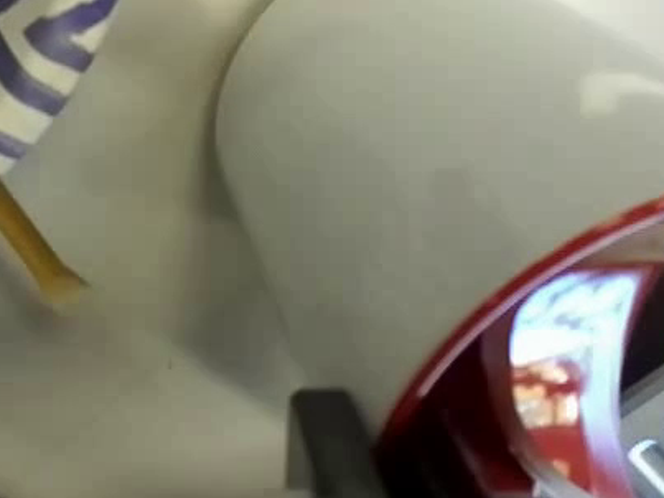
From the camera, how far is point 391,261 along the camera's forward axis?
16.5cm

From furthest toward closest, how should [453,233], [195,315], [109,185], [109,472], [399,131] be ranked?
1. [109,472]
2. [195,315]
3. [109,185]
4. [399,131]
5. [453,233]

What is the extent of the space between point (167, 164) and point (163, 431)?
0.078 m

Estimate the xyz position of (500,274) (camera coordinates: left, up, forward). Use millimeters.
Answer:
(-19, -3, 149)

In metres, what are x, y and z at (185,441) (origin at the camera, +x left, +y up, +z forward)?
(0.037, -0.049, 0.304)

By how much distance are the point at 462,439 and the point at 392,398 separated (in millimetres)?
13

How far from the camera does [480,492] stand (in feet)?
0.468

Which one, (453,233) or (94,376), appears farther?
(94,376)

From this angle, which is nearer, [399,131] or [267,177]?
[399,131]

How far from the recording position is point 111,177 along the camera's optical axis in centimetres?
25.5

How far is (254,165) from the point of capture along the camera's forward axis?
0.722 feet

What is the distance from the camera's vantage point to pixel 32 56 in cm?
19.9

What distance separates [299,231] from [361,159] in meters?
0.016

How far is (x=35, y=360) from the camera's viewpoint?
0.277 m

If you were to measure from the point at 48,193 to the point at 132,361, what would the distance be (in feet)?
0.169

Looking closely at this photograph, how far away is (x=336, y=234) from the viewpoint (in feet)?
0.591

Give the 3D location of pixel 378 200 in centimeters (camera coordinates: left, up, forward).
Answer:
(-0.6, 0.7, 17.5)

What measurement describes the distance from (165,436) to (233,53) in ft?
0.342

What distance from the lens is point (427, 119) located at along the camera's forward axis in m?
0.181

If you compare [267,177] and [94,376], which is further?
[94,376]

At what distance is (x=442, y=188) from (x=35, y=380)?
146 mm

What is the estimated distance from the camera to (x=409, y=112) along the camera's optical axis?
185 mm

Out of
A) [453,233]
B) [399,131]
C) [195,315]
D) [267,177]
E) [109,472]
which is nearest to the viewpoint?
[453,233]
